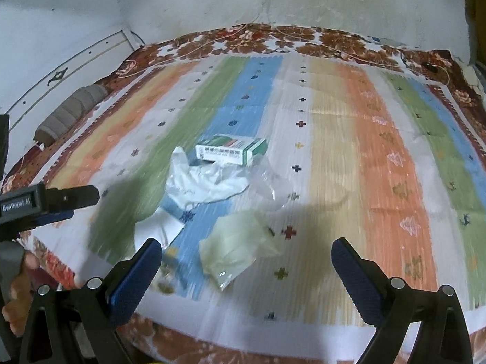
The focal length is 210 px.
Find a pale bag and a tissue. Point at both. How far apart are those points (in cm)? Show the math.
Pale bag: pixel (238, 249), depth ≈ 21.2 cm
Tissue: pixel (160, 227), depth ≈ 28.3 cm
Offset across the image ≈ 11.6 cm
Depth offset = 28.3 - 21.2 = 7.1 cm
Straight-line distance = √(offset across the image² + depth offset²) = √(11.6² + 7.1²) = 13.6 cm
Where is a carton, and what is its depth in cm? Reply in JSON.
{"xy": [230, 150], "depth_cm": 31.7}
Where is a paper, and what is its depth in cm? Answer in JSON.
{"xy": [199, 184], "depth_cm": 28.4}
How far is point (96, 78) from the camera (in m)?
0.876
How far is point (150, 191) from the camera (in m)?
0.339
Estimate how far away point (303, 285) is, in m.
0.210
